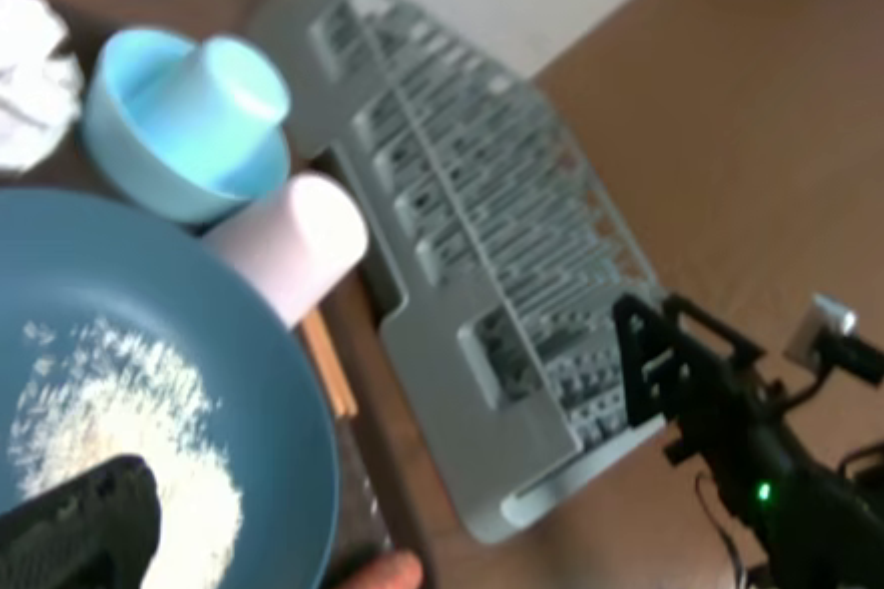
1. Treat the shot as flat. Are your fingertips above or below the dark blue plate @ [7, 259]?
Below
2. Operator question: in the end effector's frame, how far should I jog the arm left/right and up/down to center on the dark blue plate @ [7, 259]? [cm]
left: 18.2, down: 3.9
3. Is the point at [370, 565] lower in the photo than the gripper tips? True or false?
True
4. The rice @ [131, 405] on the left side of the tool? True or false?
True
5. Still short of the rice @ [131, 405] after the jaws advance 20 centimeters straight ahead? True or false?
False
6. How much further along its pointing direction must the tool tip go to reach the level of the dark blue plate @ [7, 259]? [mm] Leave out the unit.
160
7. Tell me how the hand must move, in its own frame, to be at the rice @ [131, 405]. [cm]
left: 14.7, down: 11.1, forward: 15.9
